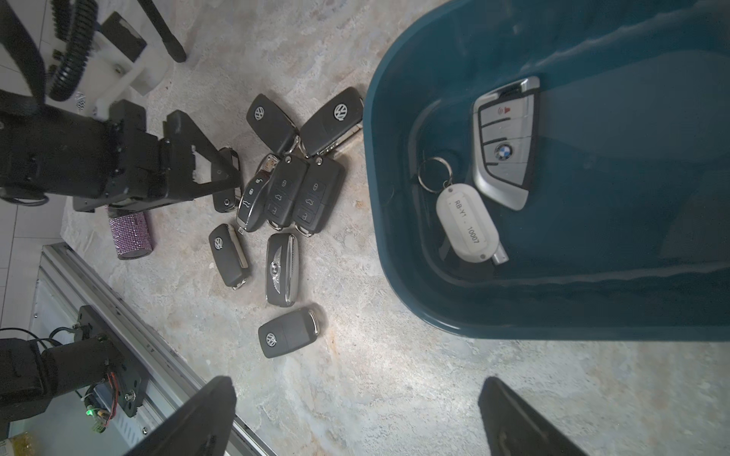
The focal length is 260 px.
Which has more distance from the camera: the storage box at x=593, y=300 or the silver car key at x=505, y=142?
It's the silver car key.
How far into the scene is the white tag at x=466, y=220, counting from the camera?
About 18.0 cm.
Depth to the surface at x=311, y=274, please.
That's 25.7 cm.
